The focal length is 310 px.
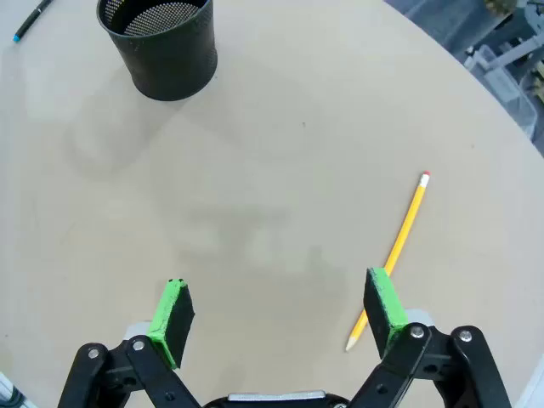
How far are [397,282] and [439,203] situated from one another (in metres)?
0.091

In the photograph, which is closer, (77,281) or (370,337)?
(77,281)

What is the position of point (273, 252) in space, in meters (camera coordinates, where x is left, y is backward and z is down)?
(-0.001, -0.249, 0.035)

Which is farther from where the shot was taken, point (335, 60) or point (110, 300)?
point (335, 60)

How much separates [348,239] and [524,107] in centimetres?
212.0

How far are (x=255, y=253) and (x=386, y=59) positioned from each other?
23.7 cm

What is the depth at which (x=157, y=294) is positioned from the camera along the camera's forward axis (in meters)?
0.232

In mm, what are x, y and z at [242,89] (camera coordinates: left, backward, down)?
(26, -257, -106)

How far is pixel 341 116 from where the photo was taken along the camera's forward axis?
0.267 m

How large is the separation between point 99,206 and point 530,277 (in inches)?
19.37

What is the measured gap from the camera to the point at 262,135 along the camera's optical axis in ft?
0.838

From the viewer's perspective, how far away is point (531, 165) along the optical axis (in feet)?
1.002

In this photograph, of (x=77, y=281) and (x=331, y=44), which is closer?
(x=77, y=281)

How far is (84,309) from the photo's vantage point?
221 millimetres

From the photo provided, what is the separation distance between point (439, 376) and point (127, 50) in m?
0.240

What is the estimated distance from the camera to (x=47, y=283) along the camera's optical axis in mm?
217

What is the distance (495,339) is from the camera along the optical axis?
277 millimetres

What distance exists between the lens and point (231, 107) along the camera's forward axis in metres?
0.254

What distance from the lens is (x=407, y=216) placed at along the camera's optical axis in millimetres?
266

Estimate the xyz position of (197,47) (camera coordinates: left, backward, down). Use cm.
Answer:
(5.3, -19.4, -11.6)

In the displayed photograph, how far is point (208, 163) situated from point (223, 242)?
2.58 inches
